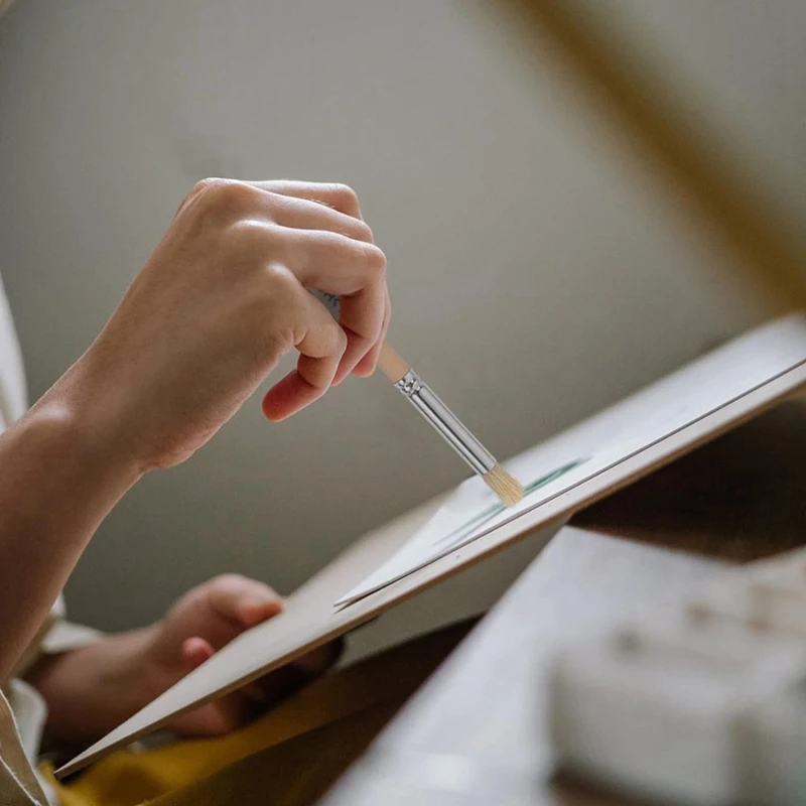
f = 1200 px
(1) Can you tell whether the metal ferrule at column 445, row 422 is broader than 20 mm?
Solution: No.
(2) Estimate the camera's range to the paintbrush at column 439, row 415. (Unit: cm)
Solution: 38.3 cm.
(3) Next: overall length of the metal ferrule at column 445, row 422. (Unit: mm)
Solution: 41 mm.
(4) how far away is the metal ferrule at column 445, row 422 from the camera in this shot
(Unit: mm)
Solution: 383 mm.
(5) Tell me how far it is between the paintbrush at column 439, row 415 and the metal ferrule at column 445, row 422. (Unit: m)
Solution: 0.003 m.
